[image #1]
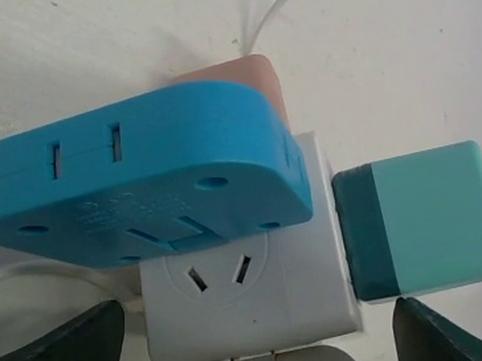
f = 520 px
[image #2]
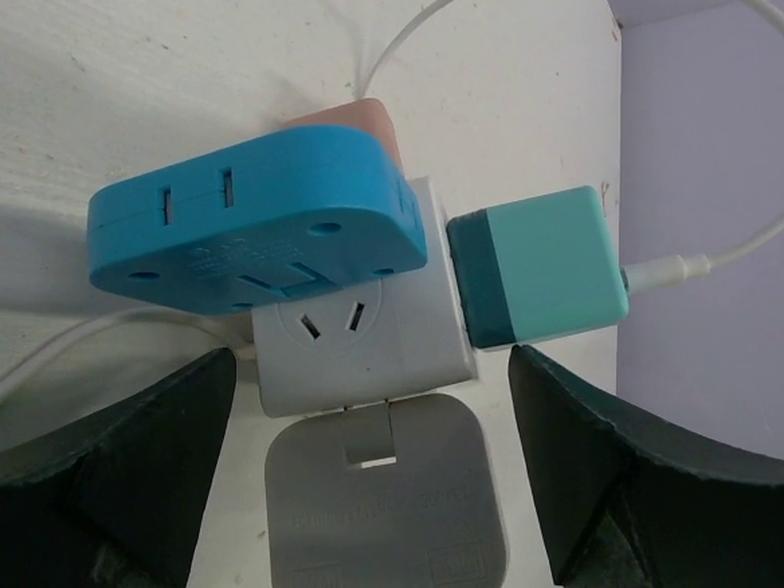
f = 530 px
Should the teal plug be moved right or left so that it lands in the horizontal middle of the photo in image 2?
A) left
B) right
A)

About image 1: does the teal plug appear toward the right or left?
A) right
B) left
A)

